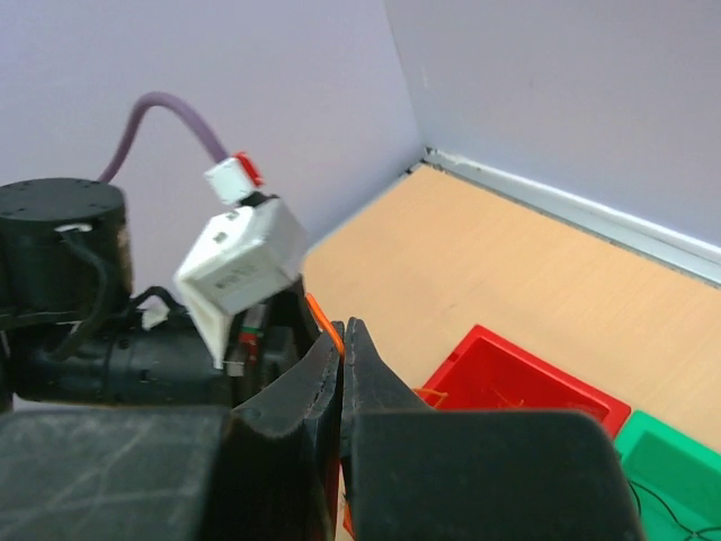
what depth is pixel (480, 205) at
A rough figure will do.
56cm.
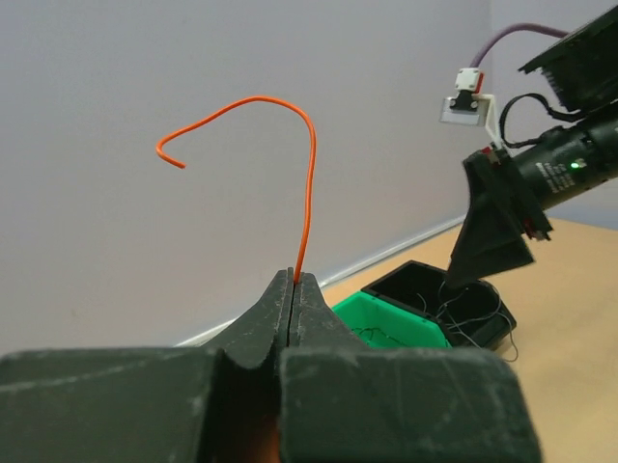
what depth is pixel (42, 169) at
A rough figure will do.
50cm.
